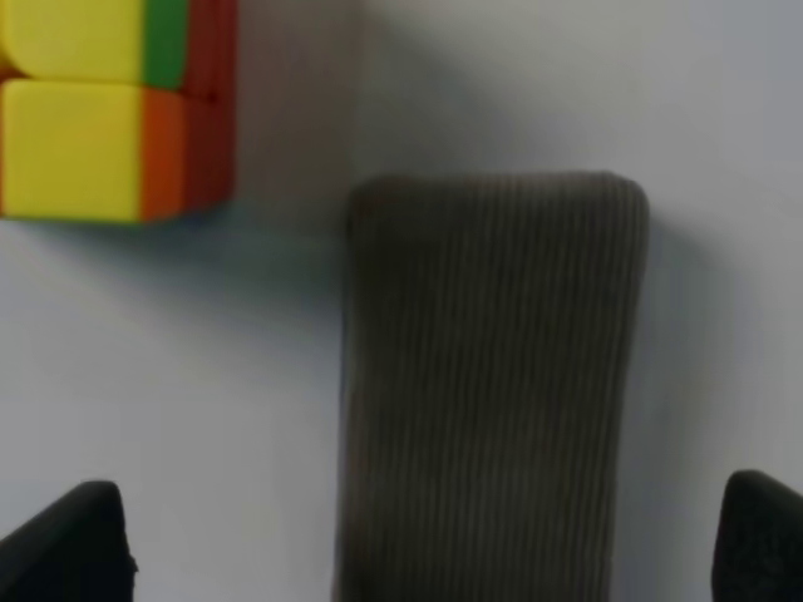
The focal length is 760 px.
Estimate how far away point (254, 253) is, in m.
0.17
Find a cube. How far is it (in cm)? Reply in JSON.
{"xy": [114, 105], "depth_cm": 11.0}
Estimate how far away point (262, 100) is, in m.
0.17
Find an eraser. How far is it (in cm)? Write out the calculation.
Pixel: (489, 378)
Opposite edges: (341, 383), (622, 391)
Size in the image = √((622 − 341)² + (391 − 383)²) = 281 px
Physical size ≈ 6.0 cm
Distance from the camera = focal length × physical size ÷ size in the image = 760 × 6.0 ÷ 281 = 16.2 cm
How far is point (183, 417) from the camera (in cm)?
18.4
